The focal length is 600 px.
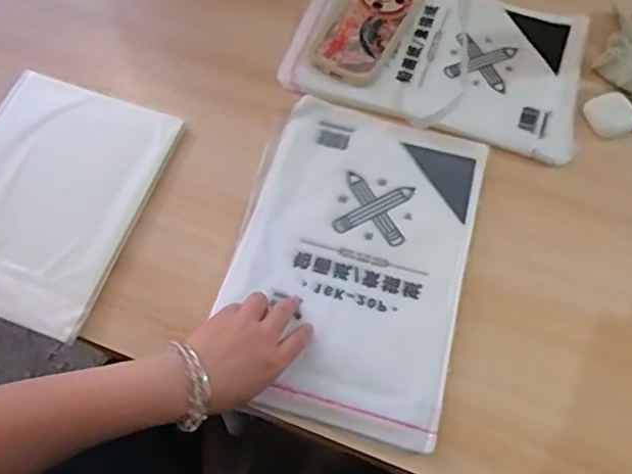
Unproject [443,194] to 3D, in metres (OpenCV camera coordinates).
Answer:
(0.130, -0.043, 0.619)

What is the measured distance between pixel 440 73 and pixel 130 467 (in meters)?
0.524

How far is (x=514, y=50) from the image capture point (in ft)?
2.311

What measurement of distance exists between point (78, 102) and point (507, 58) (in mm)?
486

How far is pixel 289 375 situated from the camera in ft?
1.711

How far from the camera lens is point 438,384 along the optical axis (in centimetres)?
53.3

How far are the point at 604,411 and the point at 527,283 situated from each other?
0.424ft

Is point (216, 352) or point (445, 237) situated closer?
point (216, 352)

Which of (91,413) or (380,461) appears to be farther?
(380,461)

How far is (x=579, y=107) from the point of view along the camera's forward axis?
0.676m

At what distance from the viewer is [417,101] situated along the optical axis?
67.3 cm

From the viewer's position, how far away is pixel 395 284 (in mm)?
575

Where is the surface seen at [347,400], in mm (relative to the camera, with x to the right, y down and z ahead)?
(27, 142, 519)

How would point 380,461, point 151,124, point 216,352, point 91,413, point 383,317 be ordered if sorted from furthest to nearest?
point 151,124
point 383,317
point 380,461
point 216,352
point 91,413

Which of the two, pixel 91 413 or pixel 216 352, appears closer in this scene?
pixel 91 413

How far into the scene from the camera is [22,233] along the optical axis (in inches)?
21.68

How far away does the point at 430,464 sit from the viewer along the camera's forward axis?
504 millimetres

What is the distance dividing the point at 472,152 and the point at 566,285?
0.161 metres

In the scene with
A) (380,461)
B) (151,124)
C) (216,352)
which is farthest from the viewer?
(151,124)

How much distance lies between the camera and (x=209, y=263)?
1.871 ft

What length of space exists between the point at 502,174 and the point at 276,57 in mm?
286

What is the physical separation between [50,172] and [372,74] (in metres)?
0.362

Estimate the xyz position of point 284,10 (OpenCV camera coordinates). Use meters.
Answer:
(-0.039, -0.276, 0.725)
